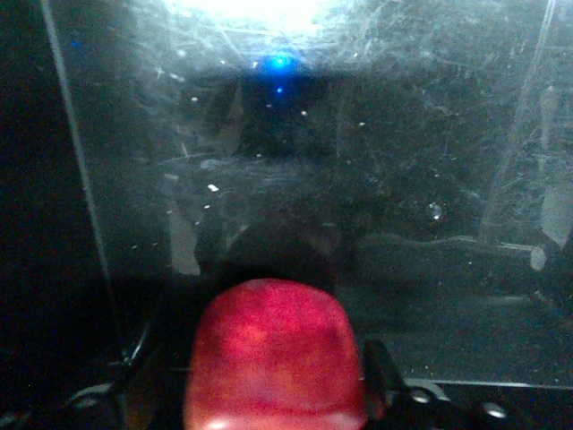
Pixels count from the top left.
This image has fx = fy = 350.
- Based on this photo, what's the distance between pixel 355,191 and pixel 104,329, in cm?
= 14.9
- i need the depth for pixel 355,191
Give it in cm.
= 14.7
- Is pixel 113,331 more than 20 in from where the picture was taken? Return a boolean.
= False
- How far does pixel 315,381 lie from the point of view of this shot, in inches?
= 4.7
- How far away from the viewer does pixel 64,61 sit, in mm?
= 125
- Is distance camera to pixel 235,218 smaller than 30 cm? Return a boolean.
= True
